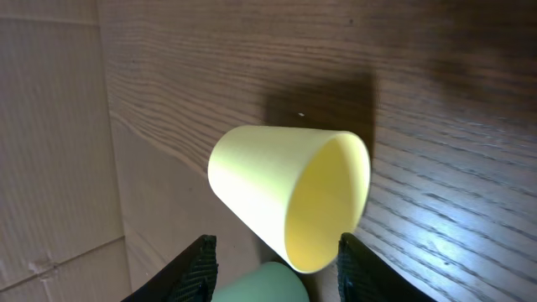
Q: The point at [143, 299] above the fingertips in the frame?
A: no
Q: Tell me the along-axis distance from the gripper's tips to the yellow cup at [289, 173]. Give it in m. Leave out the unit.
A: 0.04
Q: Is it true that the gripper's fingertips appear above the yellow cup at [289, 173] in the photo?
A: no
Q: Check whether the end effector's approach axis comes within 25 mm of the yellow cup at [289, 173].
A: yes
